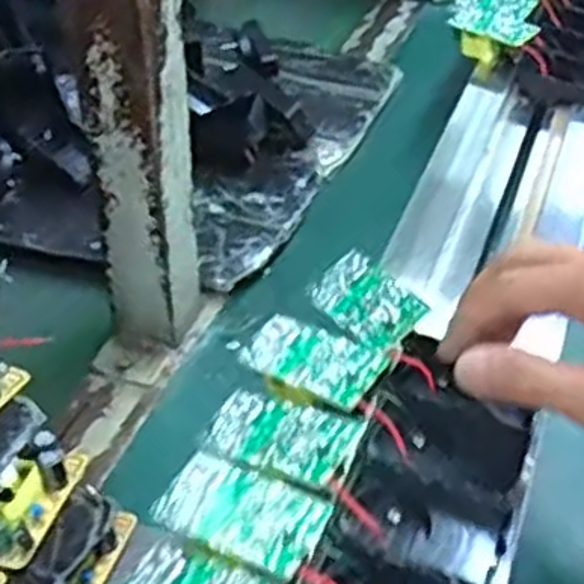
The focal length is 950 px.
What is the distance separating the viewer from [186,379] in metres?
0.55

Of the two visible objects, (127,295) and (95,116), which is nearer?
(95,116)

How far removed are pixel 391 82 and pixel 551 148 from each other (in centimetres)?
17.7

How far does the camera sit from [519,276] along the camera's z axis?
0.41m

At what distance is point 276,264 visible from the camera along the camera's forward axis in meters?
0.63

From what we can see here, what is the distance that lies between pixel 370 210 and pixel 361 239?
3.6cm

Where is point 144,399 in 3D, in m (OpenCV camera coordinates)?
(-0.081, 0.059, 0.534)

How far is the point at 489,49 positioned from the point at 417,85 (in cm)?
10.8

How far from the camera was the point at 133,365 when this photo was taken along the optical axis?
0.55m

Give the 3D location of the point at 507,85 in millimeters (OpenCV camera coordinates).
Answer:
(159, -153, 694)

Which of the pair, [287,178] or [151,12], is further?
[287,178]

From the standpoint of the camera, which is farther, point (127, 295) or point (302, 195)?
point (302, 195)

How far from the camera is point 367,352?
0.44 meters

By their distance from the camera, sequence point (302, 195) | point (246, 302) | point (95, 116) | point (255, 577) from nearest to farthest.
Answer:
point (255, 577), point (95, 116), point (246, 302), point (302, 195)

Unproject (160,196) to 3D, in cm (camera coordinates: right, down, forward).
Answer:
(-6.7, -4.9, 49.8)

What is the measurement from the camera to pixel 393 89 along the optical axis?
0.79 metres

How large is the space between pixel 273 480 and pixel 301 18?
24.13 inches

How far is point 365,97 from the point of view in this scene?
781mm

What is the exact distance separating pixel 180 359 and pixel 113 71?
0.18 meters

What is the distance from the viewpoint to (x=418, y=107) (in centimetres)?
77.8

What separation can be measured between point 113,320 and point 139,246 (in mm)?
69

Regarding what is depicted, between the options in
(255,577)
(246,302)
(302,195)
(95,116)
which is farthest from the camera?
(302,195)

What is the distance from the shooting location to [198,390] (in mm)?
544
